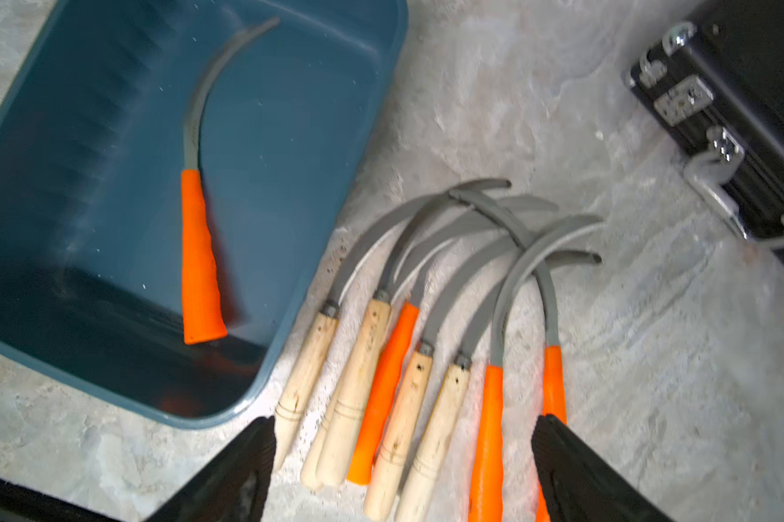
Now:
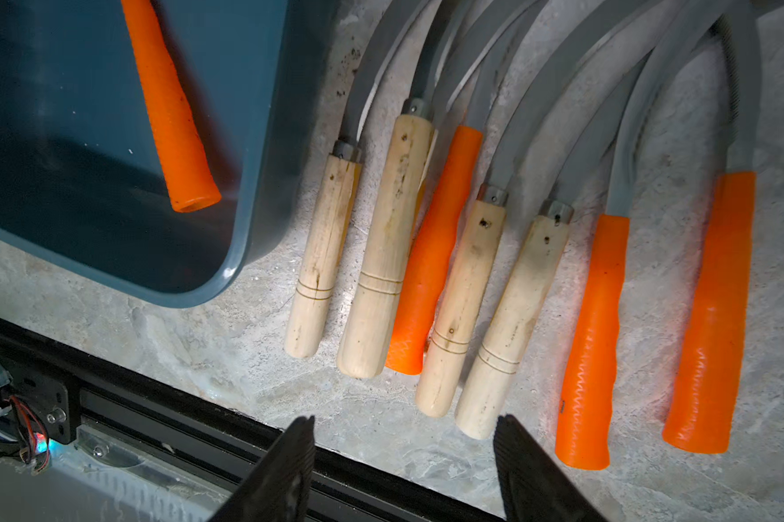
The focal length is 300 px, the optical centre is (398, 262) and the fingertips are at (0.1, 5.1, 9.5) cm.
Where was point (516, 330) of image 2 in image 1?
[438, 445]
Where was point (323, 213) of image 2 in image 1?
[309, 353]
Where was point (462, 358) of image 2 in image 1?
[402, 469]
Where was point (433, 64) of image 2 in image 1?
[393, 270]
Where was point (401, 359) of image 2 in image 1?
[355, 471]
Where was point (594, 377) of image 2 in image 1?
[489, 482]
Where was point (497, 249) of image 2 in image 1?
[427, 385]
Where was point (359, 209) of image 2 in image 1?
[332, 348]
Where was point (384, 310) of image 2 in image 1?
[352, 431]
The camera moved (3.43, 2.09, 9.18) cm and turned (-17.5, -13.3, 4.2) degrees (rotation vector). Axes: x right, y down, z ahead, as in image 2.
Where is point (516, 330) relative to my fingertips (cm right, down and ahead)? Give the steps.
Same point in image 1: (438, 445)
Lens distortion: small
Corrected for the turn = (438, 445) rotated by (17.5, 13.3, -4.2) degrees = (513, 337)
Shift in y = 337 - 330 = 7 px, too small to triangulate
Estimated depth ≈ 16.6 cm
Right of the camera ≈ 6.5 cm
Down from the camera ≈ 3.5 cm
Offset = (right, down, depth) - fingertips = (6.5, 3.5, 16.6) - (0.1, 5.1, 9.5) = (6.4, -1.6, 7.1) cm
Is that point where the fingertips would close? no
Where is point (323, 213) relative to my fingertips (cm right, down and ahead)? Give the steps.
Same point in image 1: (309, 353)
Lens distortion: small
Corrected for the turn = (309, 353) rotated by (17.5, 13.3, -4.2) degrees = (387, 260)
Shift in x = 387 - 323 = 64 px
Pixels from centre = 387 - 398 = -11 px
Depth = (focal length × move right - pixels from centre × move ahead) / shift = (300 × 3.43 - (-11) × 9.18) / 64 = (1029 - (-100.98)) / 64 = 1129.98 / 64 = 17.7 cm
Right of the camera ≈ -4.4 cm
Down from the camera ≈ -2.7 cm
Offset = (right, down, depth) - fingertips = (-4.4, -2.7, 17.7) - (0.1, 5.1, 9.5) = (-4.5, -7.8, 8.2) cm
Is that point where the fingertips would close? no
